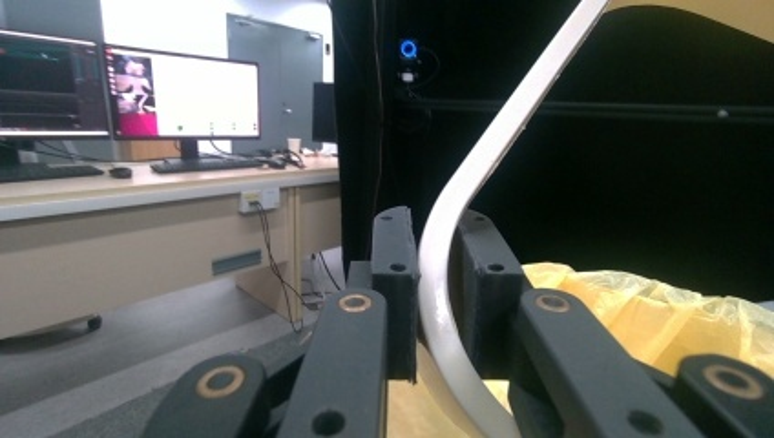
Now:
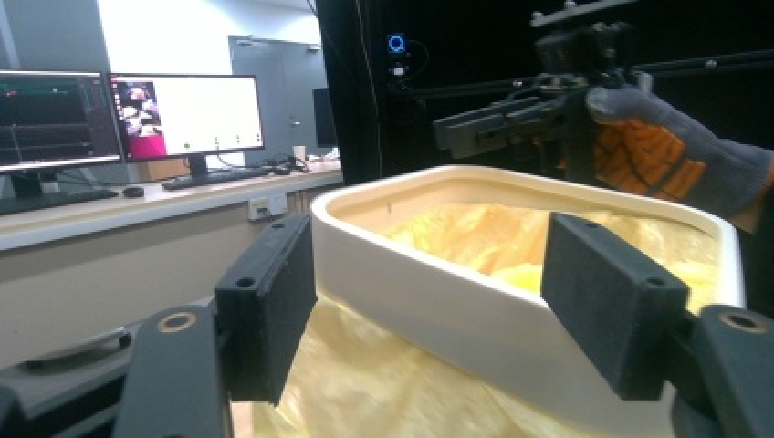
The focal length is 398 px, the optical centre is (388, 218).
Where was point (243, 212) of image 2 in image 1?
[234, 204]
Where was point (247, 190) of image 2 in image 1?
[240, 182]
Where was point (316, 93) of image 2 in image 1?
[316, 87]
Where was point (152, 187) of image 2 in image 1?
[140, 168]
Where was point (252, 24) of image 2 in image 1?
[253, 5]
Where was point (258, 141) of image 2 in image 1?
[254, 130]
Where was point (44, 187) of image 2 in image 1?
[22, 156]
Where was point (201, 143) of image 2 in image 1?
[195, 126]
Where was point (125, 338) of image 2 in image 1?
[94, 321]
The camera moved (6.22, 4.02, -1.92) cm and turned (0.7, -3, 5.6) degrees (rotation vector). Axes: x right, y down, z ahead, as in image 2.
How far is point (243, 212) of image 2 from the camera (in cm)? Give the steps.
Match in image 1: (234, 204)
Lens distortion: small
Corrected for the turn = (234, 204) rotated by (-0.7, 3, -5.6) degrees = (257, 223)
Parallax in x = 257 - 243 = 14 px
Pixels from centre = 257 - 388 = -131 px
Depth = (focal length * move right - pixels from centre * move ahead) / parallax = (398 * 6.22 - (-131) * (-1.92)) / 14 = (2475.56 - 251.52) / 14 = 2224.04 / 14 = 158.9 cm
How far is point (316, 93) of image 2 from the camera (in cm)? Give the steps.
Match in image 1: (316, 87)
Lens distortion: small
Corrected for the turn = (316, 87) rotated by (-0.7, 3, -5.6) degrees = (326, 100)
Parallax in x = 326 - 316 = 10 px
Pixels from centre = 326 - 388 = -62 px
Depth = (focal length * move right - pixels from centre * move ahead) / parallax = (398 * 6.22 - (-62) * (-1.92)) / 10 = (2475.56 - 119.04) / 10 = 2356.52 / 10 = 235.7 cm
